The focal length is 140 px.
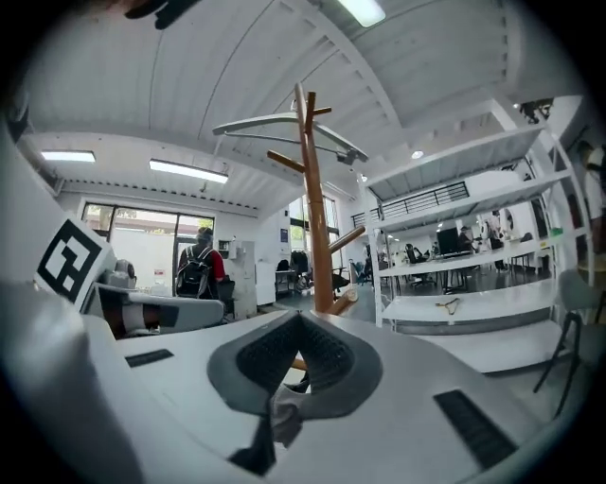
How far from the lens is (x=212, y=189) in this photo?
2.851 m

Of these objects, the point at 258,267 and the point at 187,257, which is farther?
the point at 258,267

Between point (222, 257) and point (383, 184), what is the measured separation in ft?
10.805

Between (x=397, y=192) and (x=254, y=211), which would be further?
(x=254, y=211)

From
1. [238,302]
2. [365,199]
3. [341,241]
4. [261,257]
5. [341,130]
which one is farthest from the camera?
[261,257]

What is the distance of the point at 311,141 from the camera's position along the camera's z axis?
291 mm

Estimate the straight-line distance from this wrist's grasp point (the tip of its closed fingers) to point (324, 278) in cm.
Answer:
13.4

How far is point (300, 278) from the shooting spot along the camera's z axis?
434.4 centimetres

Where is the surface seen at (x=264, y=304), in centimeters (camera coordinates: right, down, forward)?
(-92.1, 158.6, 324.1)

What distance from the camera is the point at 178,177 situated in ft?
7.281

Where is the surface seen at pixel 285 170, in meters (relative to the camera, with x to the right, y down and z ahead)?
(-0.319, -1.293, 2.511)

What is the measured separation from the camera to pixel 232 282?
2654mm

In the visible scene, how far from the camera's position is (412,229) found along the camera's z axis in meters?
1.371

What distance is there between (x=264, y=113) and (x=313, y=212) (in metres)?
1.922

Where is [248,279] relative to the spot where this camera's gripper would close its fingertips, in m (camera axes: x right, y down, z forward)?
(-1.230, 0.857, 2.994)

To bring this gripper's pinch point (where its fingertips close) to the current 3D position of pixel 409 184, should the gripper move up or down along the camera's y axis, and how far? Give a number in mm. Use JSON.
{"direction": "up", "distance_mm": 635}

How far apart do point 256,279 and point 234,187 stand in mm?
2157

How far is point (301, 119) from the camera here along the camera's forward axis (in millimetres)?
317

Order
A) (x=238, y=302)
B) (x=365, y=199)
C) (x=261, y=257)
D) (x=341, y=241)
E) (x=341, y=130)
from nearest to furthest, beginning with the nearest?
1. (x=341, y=241)
2. (x=365, y=199)
3. (x=341, y=130)
4. (x=238, y=302)
5. (x=261, y=257)

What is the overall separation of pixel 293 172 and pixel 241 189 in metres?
1.284

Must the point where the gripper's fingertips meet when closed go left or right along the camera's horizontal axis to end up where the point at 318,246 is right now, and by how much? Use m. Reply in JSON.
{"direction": "right", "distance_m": 0.034}

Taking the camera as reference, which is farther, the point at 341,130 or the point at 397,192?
the point at 341,130

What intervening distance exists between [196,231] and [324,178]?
337.8cm

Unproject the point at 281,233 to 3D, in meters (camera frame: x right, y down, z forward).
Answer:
(-0.662, -0.212, 4.493)

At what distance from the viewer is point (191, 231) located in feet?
10.360

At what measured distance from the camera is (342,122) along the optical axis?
1.549 metres

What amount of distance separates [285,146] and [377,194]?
151.8cm
